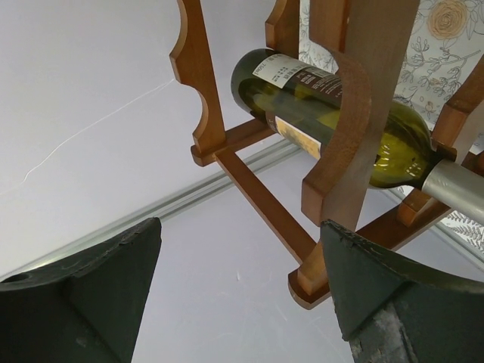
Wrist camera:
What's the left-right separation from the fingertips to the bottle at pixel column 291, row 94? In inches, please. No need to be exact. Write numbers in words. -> right two inches
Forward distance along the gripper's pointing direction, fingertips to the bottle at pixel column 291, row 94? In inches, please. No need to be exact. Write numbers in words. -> six inches
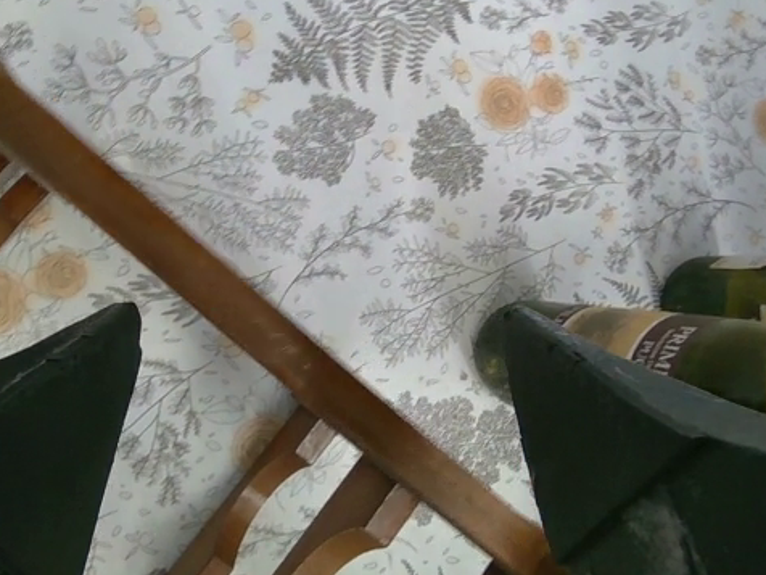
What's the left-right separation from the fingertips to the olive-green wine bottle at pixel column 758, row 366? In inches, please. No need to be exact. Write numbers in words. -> right seven inches
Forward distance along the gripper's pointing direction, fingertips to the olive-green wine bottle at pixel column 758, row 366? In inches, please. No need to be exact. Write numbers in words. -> two inches
